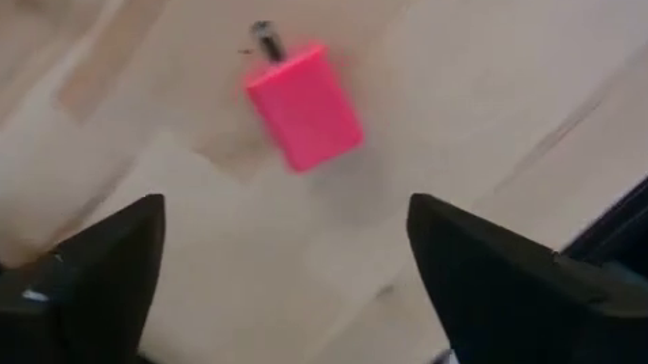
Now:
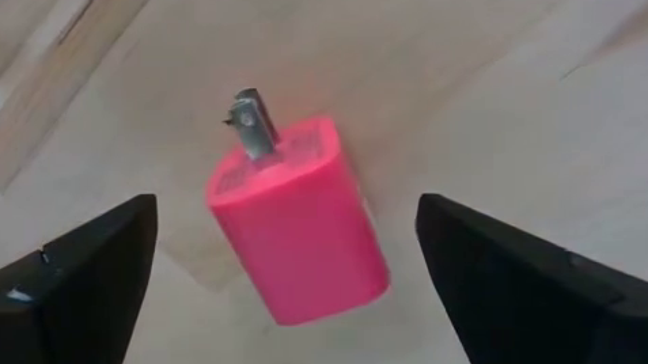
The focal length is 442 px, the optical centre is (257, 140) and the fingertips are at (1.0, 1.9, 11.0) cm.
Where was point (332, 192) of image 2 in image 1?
[326, 70]
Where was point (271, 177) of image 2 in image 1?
[286, 67]
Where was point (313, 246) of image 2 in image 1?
[316, 109]
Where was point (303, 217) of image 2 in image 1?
[309, 89]
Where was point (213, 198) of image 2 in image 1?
[248, 84]
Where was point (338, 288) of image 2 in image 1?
[334, 137]
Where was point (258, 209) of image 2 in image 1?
[279, 85]
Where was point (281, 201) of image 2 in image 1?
[295, 79]
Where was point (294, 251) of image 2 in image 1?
[305, 114]
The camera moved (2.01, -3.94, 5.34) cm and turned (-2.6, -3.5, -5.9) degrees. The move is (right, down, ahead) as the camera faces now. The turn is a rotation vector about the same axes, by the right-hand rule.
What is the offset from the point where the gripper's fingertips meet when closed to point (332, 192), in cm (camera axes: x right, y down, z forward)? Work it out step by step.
Same point in image 1: (326, 70)
Lens distortion: small
Corrected for the turn = (326, 70) rotated by (2.6, 3.5, 5.9) degrees = (363, 57)
Parallax in y = 57 - 192 = -135 px
Pixels from centre = 57 - 140 = -83 px
Depth = (focal length * move down - pixels from centre * move ahead) / parallax = (442 * (-3.94) - (-83) * 5.34) / (-135) = (-1741.48 - (-443.22)) / (-135) = -1298.26 / (-135) = 9.6 cm
Right of the camera = (x - centre x) * depth / focal length = (332 - 257) * 9.6 / 442 = 1.6 cm
Down from the camera = (y - centre y) * depth / focal length = (192 - 140) * 9.6 / 442 = 1.1 cm
From the fingertips = (right, down, depth) - fingertips = (1.6, 1.1, 9.6) - (1.0, 1.9, 11.0) = (0.6, -0.8, -1.4) cm
Is that point where the fingertips would close? maybe
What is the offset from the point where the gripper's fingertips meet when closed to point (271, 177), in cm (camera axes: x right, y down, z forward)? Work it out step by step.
Same point in image 1: (286, 67)
Lens distortion: small
Corrected for the turn = (286, 67) rotated by (2.6, 3.5, 5.9) degrees = (322, 51)
Parallax in y = 51 - 177 = -126 px
Pixels from centre = 51 - 140 = -89 px
Depth = (focal length * move down - pixels from centre * move ahead) / parallax = (442 * (-3.94) - (-89) * 5.34) / (-126) = (-1741.48 - (-475.26)) / (-126) = -1266.22 / (-126) = 10.0 cm
Right of the camera = (x - centre x) * depth / focal length = (271 - 257) * 10.0 / 442 = 0.3 cm
Down from the camera = (y - centre y) * depth / focal length = (177 - 140) * 10.0 / 442 = 0.8 cm
From the fingertips = (right, down, depth) - fingertips = (0.3, 0.8, 10.0) - (1.0, 1.9, 11.0) = (-0.7, -1.1, -1.0) cm
Is that point where the fingertips would close? maybe
